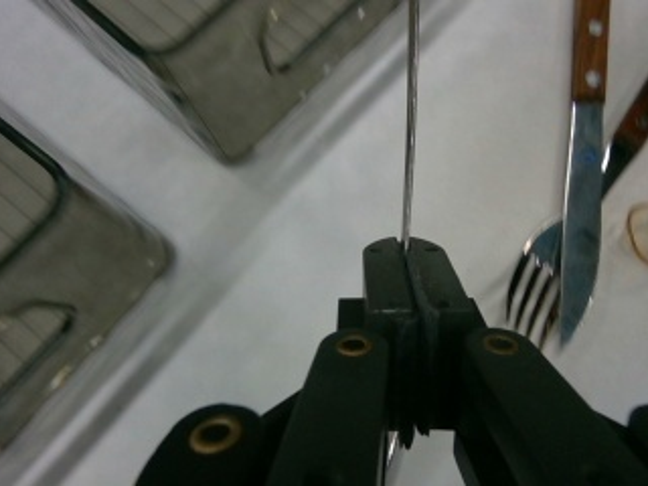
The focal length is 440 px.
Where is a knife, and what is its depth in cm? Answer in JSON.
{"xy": [584, 187], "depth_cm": 18.4}
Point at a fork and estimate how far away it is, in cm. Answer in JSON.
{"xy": [533, 288], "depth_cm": 17.9}
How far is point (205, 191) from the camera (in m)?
0.191
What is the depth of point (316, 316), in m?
0.177
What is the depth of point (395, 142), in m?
0.196
